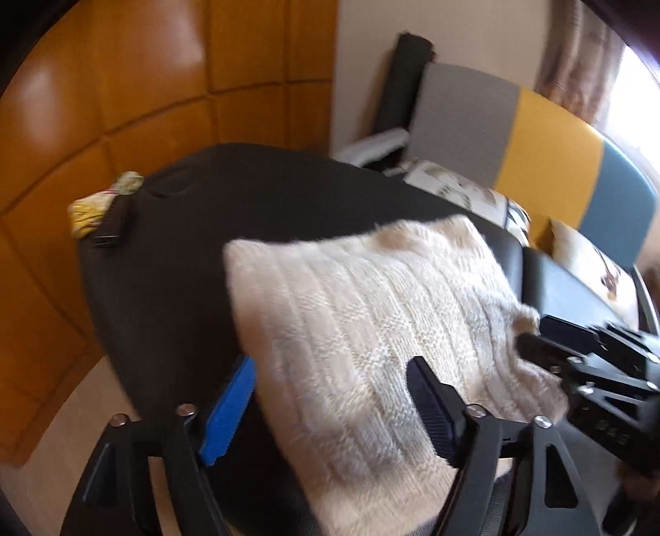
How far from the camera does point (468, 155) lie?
28.99 inches

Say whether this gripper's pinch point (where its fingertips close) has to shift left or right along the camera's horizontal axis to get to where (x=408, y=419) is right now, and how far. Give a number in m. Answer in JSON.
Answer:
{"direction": "right", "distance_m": 0.046}

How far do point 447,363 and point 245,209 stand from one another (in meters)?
0.377

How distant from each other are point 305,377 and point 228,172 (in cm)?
53.7

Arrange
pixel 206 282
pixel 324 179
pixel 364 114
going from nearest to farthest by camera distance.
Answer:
pixel 206 282 < pixel 324 179 < pixel 364 114

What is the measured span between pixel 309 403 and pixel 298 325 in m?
0.054

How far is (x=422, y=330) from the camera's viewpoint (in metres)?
0.157

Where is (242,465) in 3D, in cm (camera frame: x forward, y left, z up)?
(15.9, 7.0, -14.3)

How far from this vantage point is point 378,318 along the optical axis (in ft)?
0.540

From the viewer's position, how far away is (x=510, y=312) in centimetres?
16.9

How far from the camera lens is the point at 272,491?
146mm

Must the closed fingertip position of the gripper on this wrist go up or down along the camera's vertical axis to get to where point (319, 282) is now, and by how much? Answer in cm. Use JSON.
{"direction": "up", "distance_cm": 3.9}

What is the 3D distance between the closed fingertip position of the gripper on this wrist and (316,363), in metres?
0.021

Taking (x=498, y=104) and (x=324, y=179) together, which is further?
(x=498, y=104)

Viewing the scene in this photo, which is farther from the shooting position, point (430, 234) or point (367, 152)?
point (367, 152)

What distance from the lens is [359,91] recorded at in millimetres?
1060

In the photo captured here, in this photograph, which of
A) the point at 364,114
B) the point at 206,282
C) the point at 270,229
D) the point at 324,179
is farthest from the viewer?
the point at 364,114

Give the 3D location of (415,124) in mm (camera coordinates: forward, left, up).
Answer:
(798, -337, 639)

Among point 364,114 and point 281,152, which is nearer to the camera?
point 281,152

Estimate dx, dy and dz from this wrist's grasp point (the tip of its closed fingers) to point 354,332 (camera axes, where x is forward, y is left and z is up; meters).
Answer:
(0.029, -0.016, 0.007)

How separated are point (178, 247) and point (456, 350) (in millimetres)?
375

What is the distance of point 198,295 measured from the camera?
0.273 meters

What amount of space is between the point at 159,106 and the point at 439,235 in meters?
0.851

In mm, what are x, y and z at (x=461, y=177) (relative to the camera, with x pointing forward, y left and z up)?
(726, -455, 382)

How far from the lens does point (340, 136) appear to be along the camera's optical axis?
1.319 metres

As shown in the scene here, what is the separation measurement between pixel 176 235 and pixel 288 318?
0.989ft

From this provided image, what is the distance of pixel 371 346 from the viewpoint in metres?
0.152
